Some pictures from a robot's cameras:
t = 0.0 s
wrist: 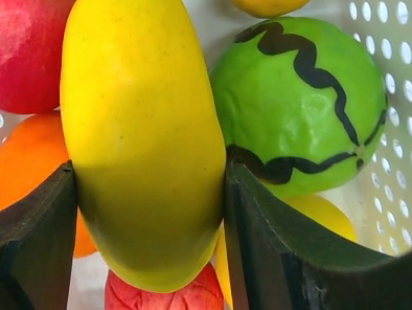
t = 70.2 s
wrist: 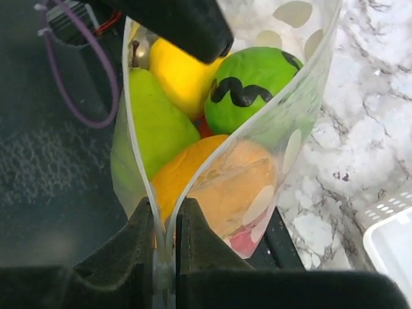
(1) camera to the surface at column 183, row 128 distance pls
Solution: 24.1 cm
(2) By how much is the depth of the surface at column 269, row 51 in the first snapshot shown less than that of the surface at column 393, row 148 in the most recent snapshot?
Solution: 27.8 cm
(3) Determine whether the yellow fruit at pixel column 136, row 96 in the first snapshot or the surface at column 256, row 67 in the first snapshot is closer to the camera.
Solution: the yellow fruit at pixel column 136, row 96 in the first snapshot
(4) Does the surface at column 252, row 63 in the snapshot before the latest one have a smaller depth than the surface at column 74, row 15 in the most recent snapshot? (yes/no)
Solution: yes
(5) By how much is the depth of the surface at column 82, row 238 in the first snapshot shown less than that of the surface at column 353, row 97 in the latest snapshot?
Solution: 25.1 cm
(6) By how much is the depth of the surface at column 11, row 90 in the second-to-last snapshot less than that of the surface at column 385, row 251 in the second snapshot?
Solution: 27.8 cm
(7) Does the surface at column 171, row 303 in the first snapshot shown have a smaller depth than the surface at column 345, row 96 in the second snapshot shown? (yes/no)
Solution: yes
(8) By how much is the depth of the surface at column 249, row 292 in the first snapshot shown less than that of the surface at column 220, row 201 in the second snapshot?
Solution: 6.6 cm
